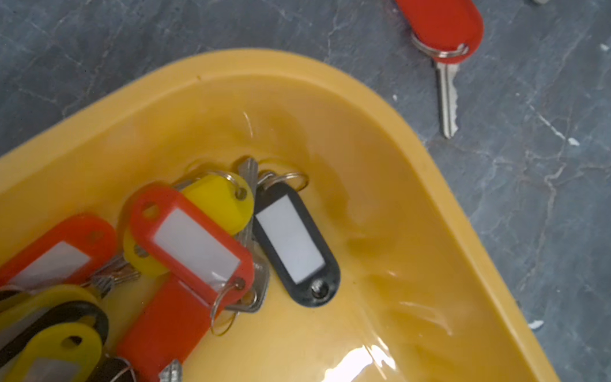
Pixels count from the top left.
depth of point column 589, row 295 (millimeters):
197
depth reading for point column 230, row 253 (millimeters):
133
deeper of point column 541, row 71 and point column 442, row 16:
point column 541, row 71
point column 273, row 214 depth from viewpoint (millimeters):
144
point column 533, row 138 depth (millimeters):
192
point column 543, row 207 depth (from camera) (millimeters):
192
